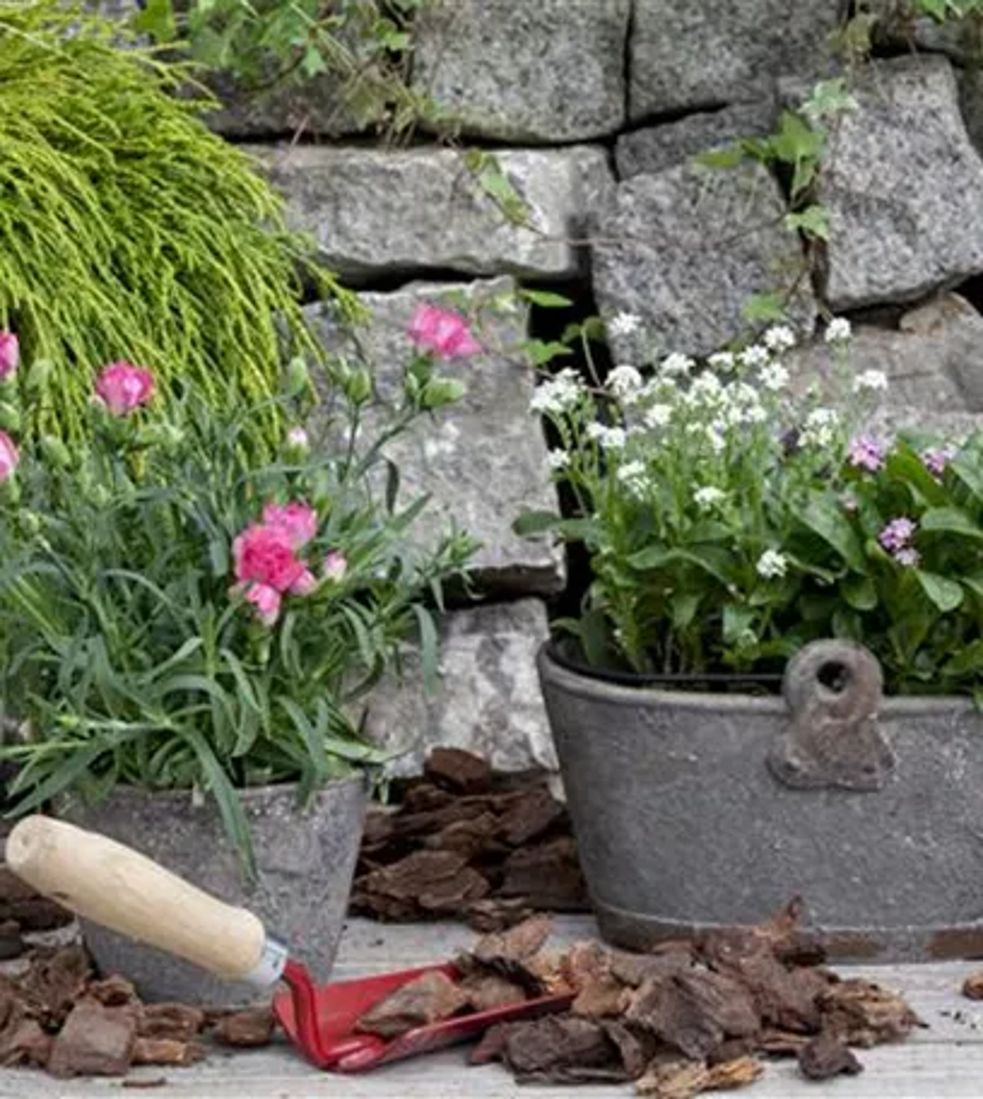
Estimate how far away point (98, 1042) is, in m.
3.93
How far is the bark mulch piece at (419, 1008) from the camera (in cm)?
398.8
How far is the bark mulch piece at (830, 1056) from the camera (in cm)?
387.4
